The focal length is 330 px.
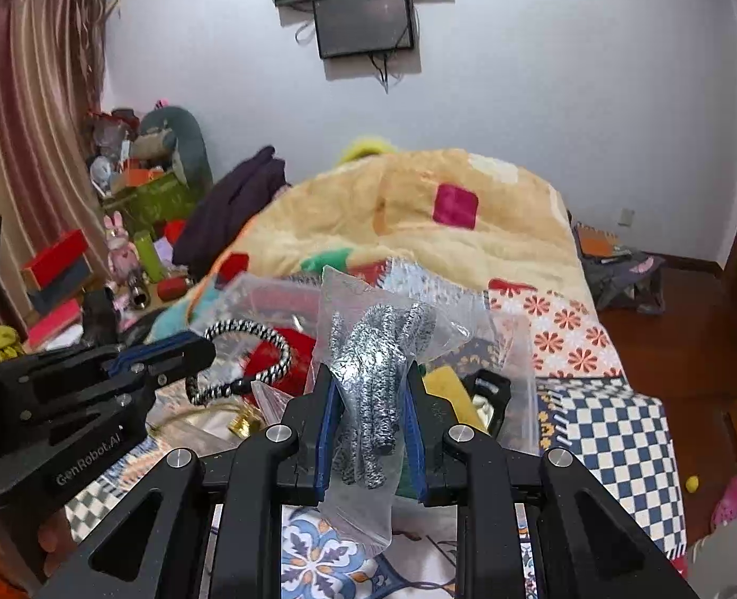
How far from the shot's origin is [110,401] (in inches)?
3.67

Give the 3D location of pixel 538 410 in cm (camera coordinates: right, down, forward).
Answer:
(14.4, 9.4, 23.9)

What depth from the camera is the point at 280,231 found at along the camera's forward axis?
26.66 inches

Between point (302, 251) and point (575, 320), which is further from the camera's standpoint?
point (302, 251)

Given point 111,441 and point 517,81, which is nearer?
point 111,441

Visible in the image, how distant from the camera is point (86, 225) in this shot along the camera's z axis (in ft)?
3.99

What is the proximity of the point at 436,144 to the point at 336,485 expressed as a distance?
1414 millimetres

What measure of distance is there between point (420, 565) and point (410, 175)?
0.63 meters

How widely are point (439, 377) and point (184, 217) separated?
1698 millimetres

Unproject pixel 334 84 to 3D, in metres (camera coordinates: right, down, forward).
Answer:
(-0.146, -0.931, 1.195)

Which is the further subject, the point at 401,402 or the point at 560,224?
the point at 560,224

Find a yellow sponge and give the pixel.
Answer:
(449,392)

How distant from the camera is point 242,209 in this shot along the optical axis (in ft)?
2.46

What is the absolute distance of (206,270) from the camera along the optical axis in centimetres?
77.6

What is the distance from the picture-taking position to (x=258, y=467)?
64 millimetres

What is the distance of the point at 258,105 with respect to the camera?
1.31m

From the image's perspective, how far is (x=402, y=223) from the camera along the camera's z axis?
60.2 cm

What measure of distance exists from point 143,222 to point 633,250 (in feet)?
7.21
